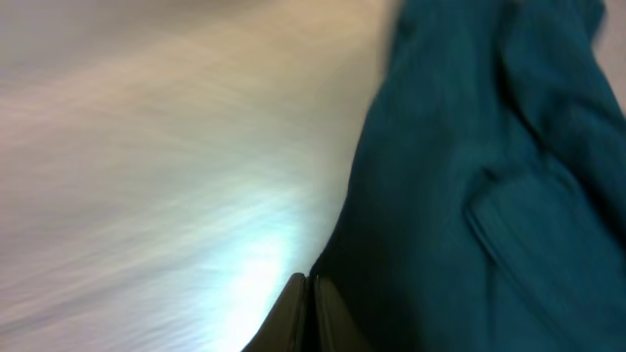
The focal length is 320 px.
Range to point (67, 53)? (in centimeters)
Somewhere near 22.7 cm.
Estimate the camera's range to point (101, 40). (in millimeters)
230 mm, roughly.
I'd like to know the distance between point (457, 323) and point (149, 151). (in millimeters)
approx 222 mm
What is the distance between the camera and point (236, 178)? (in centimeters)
Point (236, 178) sits about 20.6 cm away.
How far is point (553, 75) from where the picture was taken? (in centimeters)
About 21.8 cm.
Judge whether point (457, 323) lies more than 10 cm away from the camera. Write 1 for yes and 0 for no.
1
